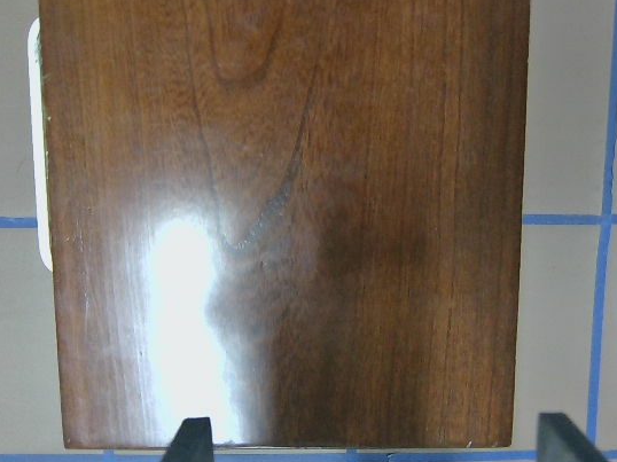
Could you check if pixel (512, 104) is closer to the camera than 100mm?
No

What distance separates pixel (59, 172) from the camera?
~29.2cm

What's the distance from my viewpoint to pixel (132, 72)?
~28.6cm

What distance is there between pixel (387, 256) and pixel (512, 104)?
~10.6cm

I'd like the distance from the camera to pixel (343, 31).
~28.2cm

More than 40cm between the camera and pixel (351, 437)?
No

